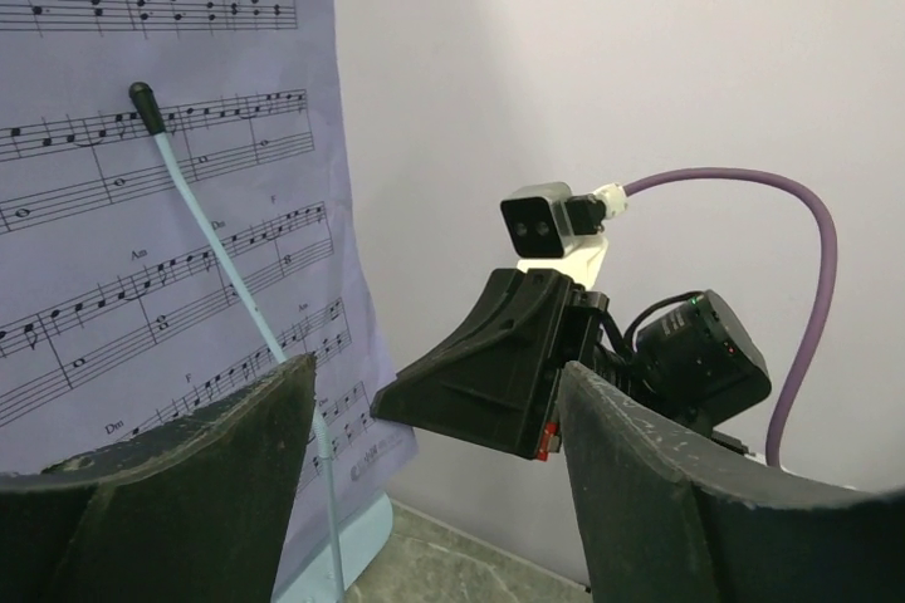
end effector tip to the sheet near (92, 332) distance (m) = 0.092
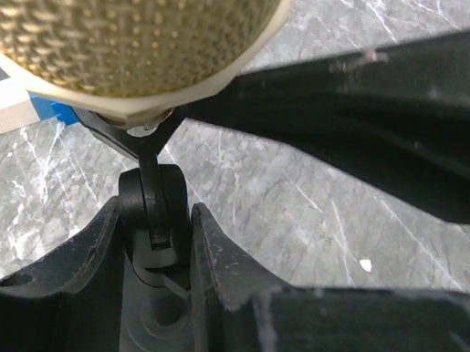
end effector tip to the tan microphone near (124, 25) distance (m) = 0.101
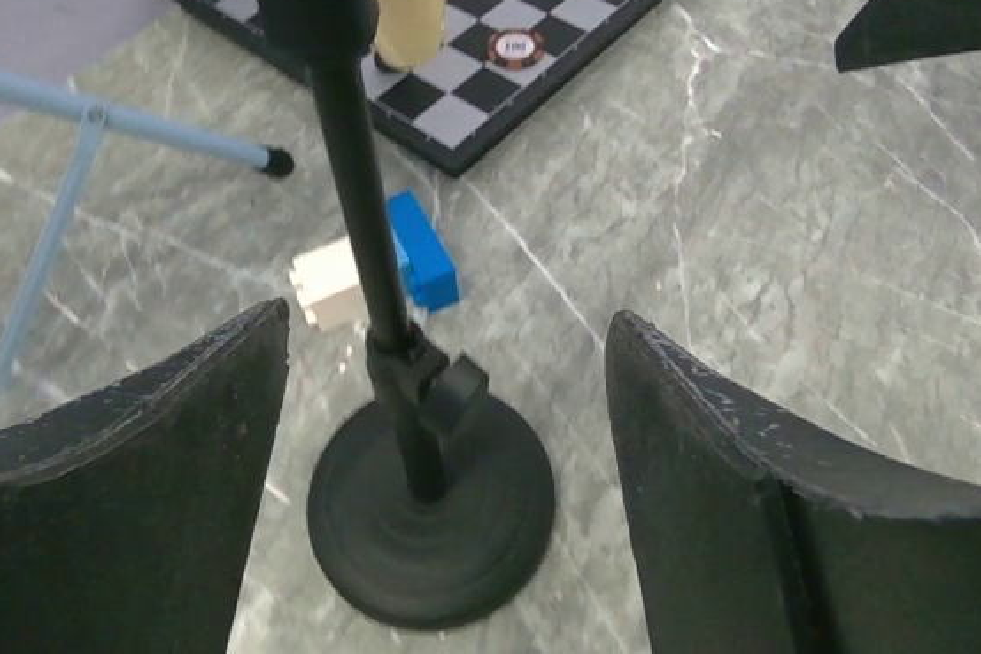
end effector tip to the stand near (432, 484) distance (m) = 0.206
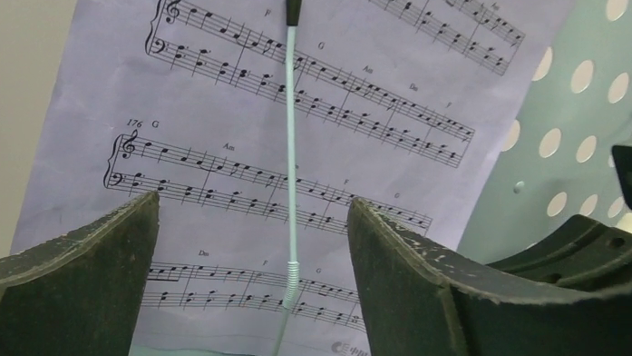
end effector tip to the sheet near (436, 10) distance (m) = 0.116
